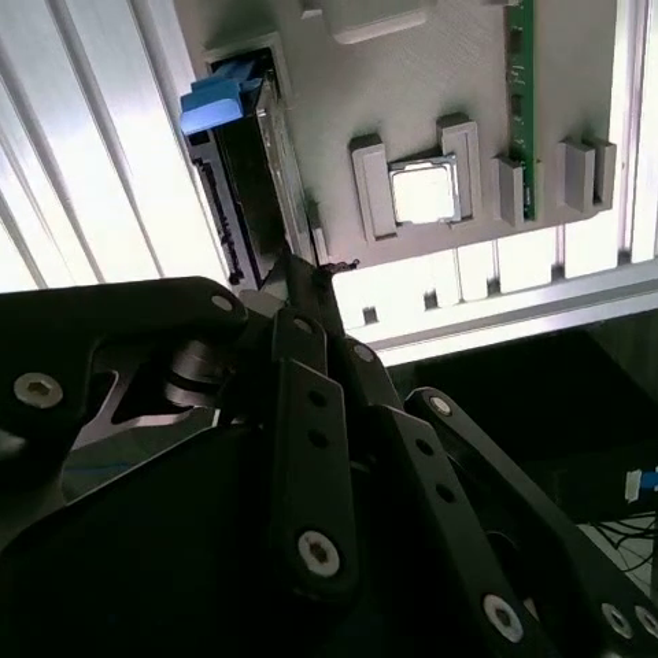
- Would you mind estimating how wide the square silver processor chip is?
Options: 3.4 centimeters | 1.6 centimeters
- 3.4 centimeters
- Depth to the square silver processor chip, please.
Options: 14.1 centimeters | 6.7 centimeters | 29.4 centimeters
- 29.4 centimeters
